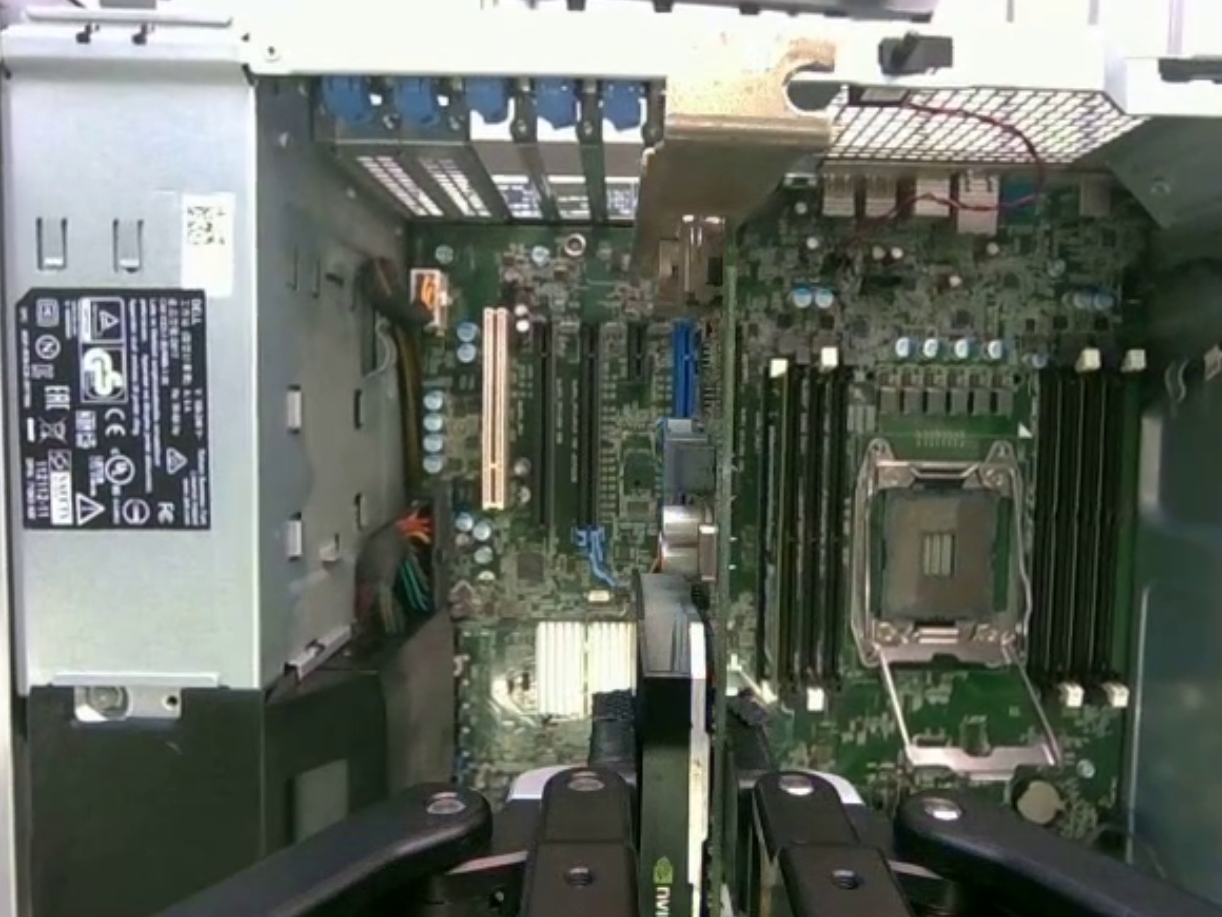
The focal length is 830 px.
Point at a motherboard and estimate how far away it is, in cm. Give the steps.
Pixel: (907, 386)
Endpoints: (427, 481), (1130, 510)
Apparent span = √((1130 − 427)² + (510 − 481)²) = 704 px
Physical span ≈ 31.5 cm
Distance = focal length × physical span ÷ apparent span = 830 × 31.5 ÷ 704 = 37.1 cm
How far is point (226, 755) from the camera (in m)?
0.225
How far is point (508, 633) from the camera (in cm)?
37.1
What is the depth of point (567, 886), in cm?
8.2
